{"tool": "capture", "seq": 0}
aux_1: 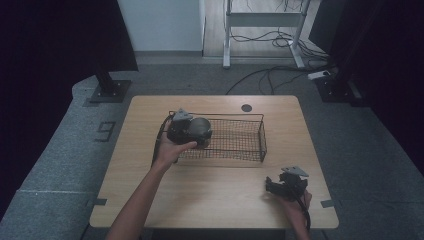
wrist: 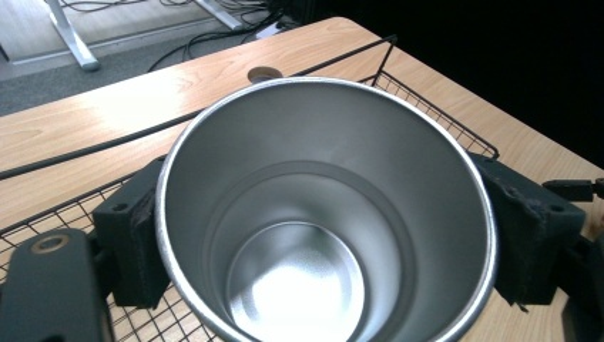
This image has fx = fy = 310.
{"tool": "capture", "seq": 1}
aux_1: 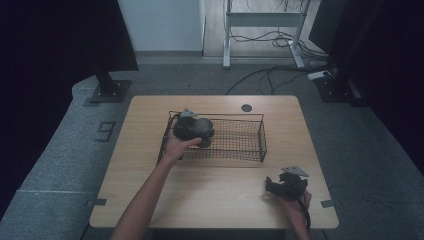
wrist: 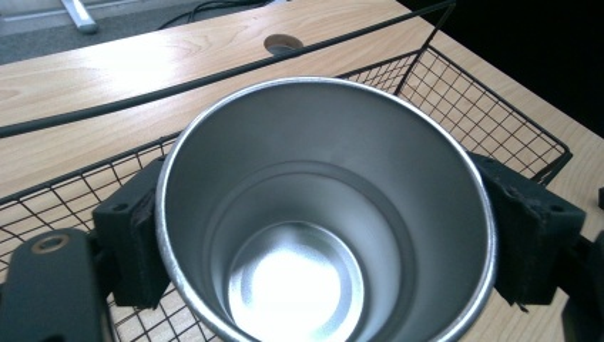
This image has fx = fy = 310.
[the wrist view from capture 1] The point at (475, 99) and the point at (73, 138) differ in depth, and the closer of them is the point at (73, 138).
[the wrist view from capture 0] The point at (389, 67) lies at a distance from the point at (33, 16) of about 6.2ft.
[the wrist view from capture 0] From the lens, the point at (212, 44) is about 5.2ft away.
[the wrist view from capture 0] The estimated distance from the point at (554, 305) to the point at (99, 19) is 6.7ft.
